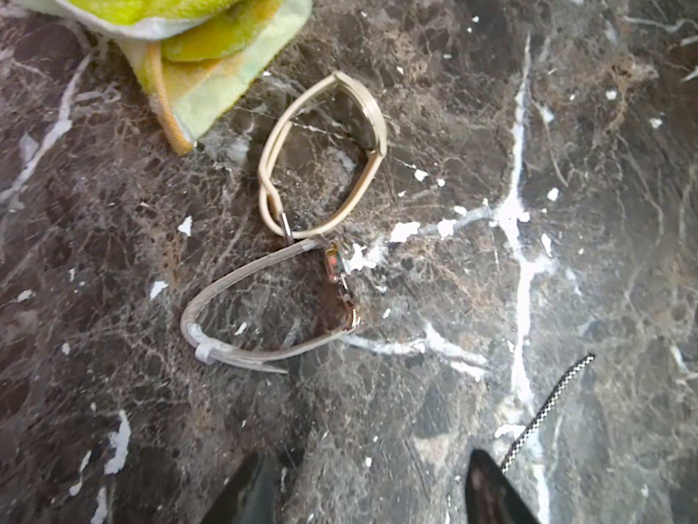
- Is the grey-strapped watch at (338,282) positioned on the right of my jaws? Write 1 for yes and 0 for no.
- 0
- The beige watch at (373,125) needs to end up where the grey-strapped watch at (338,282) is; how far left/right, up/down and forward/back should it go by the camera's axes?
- left 15 mm, then down 63 mm, then forward 7 mm
